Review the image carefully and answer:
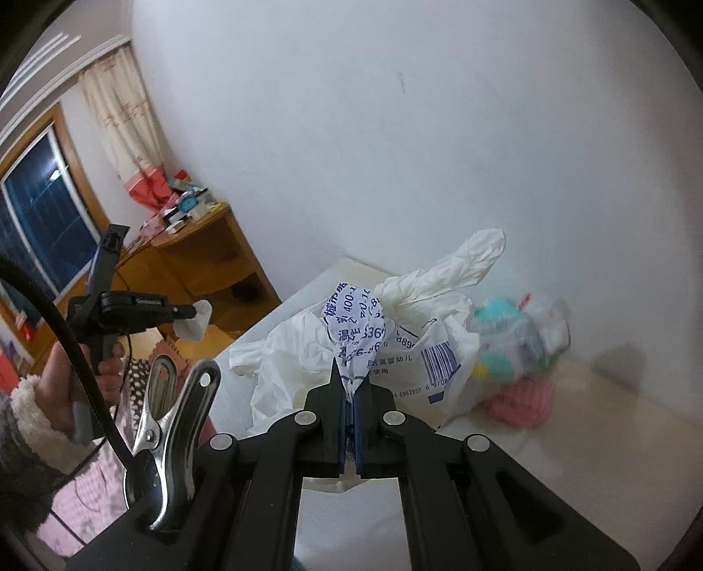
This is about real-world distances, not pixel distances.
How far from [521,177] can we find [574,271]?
0.12 metres

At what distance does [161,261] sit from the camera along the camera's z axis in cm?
144.6

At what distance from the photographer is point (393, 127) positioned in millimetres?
307

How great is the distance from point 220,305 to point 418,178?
1707 mm

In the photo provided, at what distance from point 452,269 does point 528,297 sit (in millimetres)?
241

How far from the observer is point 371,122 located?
0.33 metres

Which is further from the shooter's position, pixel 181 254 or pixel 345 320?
pixel 181 254

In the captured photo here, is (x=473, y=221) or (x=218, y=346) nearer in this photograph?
(x=473, y=221)

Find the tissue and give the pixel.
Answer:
(195,325)

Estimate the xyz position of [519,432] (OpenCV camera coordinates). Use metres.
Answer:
(0.203, 0.172, 0.261)

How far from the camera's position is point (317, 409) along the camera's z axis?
0.293 feet

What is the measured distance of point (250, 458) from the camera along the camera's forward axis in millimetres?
64

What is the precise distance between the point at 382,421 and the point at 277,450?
35 millimetres

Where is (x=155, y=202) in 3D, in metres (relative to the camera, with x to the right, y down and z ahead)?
(-1.353, -0.617, 1.389)

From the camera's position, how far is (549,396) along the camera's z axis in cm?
27.0

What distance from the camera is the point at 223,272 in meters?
1.43

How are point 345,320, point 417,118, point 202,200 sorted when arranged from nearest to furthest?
point 345,320
point 417,118
point 202,200

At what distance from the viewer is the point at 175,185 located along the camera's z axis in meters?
1.32
